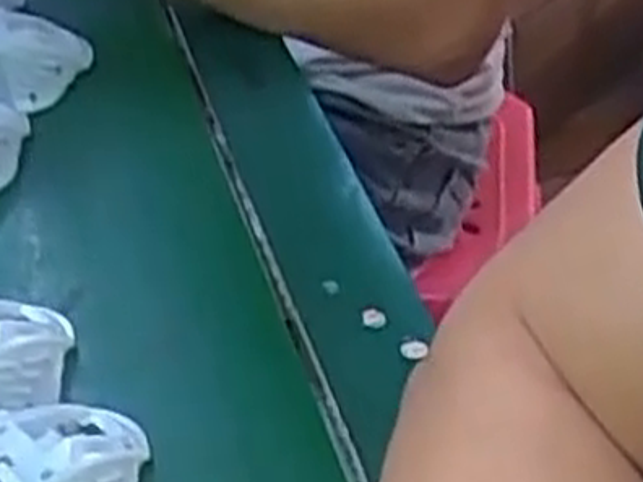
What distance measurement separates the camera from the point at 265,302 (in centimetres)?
53.4

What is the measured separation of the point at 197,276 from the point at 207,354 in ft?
0.144

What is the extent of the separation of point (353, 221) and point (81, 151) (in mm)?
136

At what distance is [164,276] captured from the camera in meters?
0.543

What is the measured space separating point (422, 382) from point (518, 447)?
5.1 cm

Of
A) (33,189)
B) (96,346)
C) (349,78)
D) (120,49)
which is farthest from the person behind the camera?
(349,78)

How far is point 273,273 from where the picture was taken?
0.545 metres

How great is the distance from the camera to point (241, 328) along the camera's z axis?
0.521m

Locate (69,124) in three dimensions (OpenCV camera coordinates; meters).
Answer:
(-0.121, -0.056, 0.624)

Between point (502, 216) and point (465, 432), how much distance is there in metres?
0.749

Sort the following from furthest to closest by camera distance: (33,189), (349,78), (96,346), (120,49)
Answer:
(349,78) → (120,49) → (33,189) → (96,346)

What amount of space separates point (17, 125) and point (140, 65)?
0.076 metres

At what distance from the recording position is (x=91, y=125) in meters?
0.618

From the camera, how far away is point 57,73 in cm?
64.1

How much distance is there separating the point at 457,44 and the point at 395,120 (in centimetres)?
16.5

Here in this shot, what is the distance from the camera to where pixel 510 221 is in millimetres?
1111

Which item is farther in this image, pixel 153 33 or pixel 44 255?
pixel 153 33

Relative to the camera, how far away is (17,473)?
0.427 meters

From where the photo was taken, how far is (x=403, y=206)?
87.4cm

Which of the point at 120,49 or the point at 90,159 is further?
the point at 120,49

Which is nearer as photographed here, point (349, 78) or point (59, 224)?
point (59, 224)

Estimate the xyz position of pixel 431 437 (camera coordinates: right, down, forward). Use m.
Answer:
(0.032, 0.057, 0.373)

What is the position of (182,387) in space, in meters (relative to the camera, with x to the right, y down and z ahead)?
(-0.054, 0.057, 0.499)
